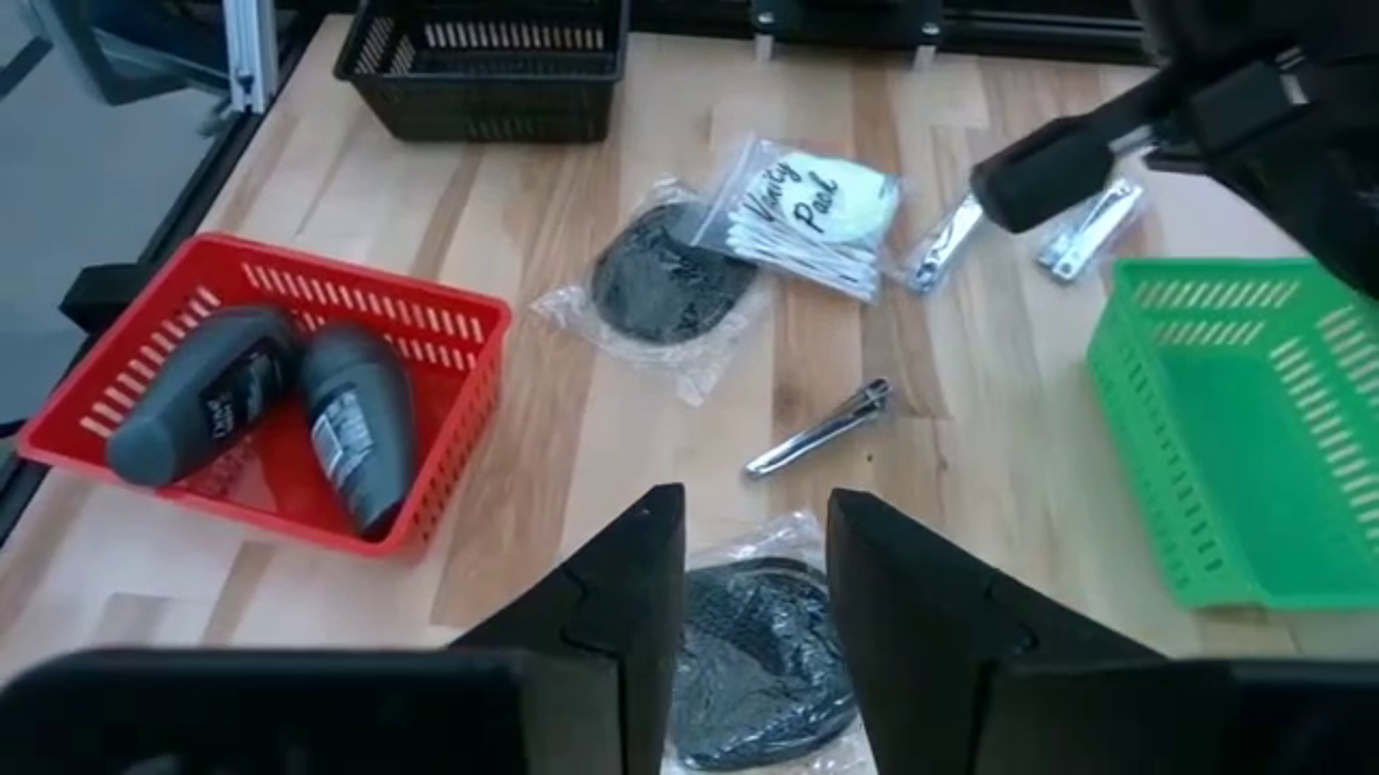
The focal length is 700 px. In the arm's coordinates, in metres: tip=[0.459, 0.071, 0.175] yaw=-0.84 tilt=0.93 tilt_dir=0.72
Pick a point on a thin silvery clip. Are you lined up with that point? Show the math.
Thin silvery clip: pixel (819, 427)
Where the gripper would land if lowered straight down: (712, 702)
Error right in the picture ≈ 0.050 m
Error up in the picture ≈ 0.115 m
Picture right, in the arm's axes = (cos(yaw), sin(yaw)) = (cos(-0.84), sin(-0.84)) = (0.667, -0.745)
Picture up, in the arm's axes = (-sin(yaw), cos(yaw)) = (0.745, 0.667)
Move = error right × picture right + error up × picture up = 0.050 × (0.667, -0.745) + 0.115 × (0.745, 0.667) = (0.119, 0.039) m
Goal = tip + move = (0.459, 0.071) + (0.119, 0.039) = (0.578, 0.110) m
Distance to move = √(0.119² + 0.039²) = 0.125 m
Lined up (within 0.02 m)? 0.125 ≥ 0.02, so no
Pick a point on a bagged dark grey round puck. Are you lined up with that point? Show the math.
Bagged dark grey round puck: pixel (742, 659)
Where the gripper would land if lowered straight down: (712, 702)
Error right in the picture ≈ 0.011 m
Error up in the picture ≈ 0.014 m
Picture right, in the arm's axes = (cos(yaw), sin(yaw)) = (cos(-0.84), sin(-0.84)) = (0.667, -0.745)
Picture up, in the arm's axes = (-sin(yaw), cos(yaw)) = (0.745, 0.667)
Move = error right × picture right + error up × picture up = 0.011 × (0.667, -0.745) + 0.014 × (0.745, 0.667) = (0.018, 0.001) m
Goal = tip + move = (0.459, 0.071) + (0.018, 0.001) = (0.477, 0.072) m
Distance to move = √(0.018² + 0.001²) = 0.018 m
Lined up (within 0.02 m)? 0.018 < 0.02, so yes
